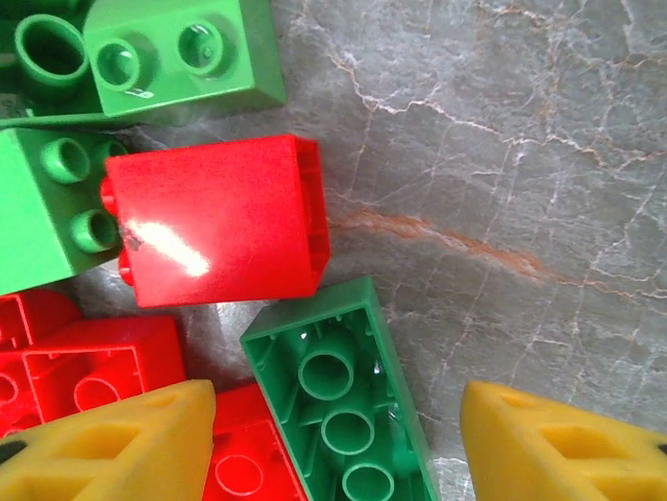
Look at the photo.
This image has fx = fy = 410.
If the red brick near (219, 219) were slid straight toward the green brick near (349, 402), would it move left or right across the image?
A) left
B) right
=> B) right
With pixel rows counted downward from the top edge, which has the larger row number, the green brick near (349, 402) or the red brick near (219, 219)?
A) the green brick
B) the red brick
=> A) the green brick
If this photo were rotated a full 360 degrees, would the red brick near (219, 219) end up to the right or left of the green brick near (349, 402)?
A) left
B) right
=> A) left
